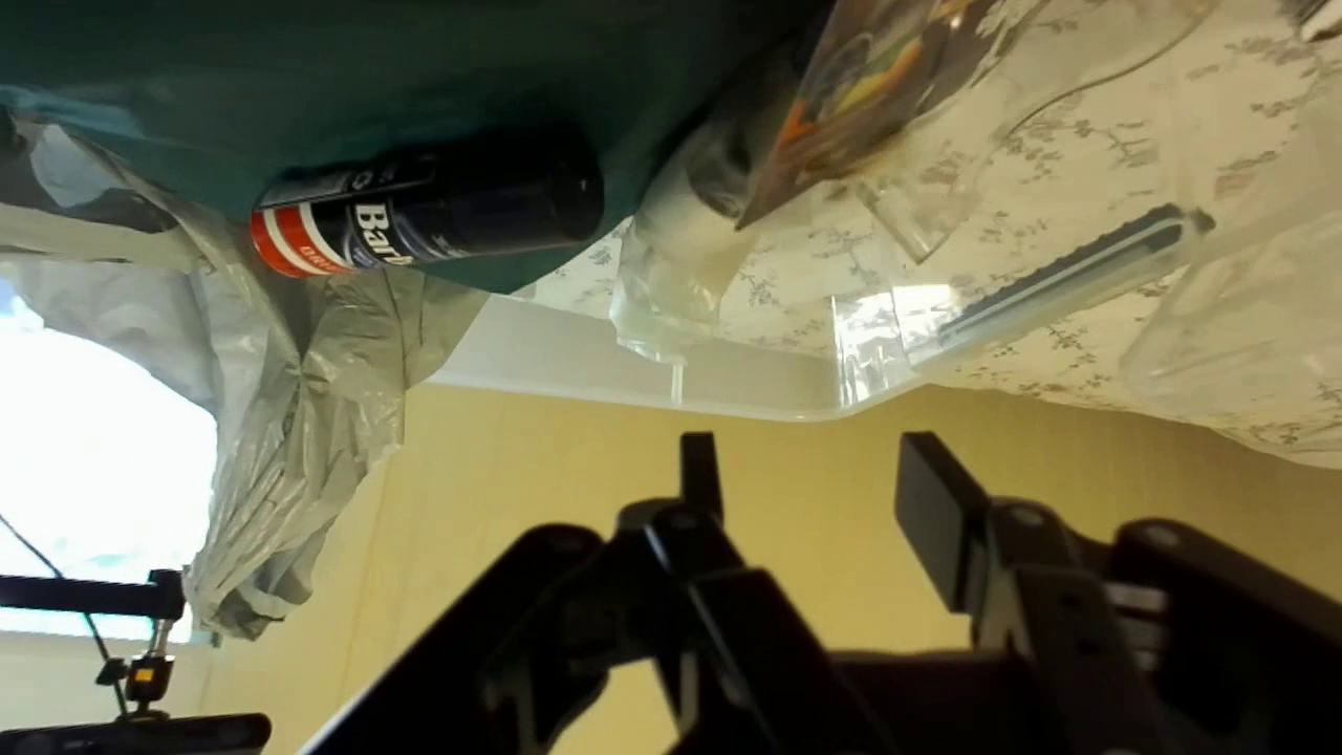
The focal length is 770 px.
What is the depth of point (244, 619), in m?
0.385
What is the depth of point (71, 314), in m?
0.358
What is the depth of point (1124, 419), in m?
1.286
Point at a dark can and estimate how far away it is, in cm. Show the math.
Location: (430, 205)
Opposite edges: (419, 145), (433, 262)
Span in pixels = √((433 − 419)² + (262 − 145)²) = 118 px
Actual span ≈ 3.7 cm
Distance from the camera = focal length × actual span / span in pixels = 770 × 3.7 / 118 = 24.1 cm
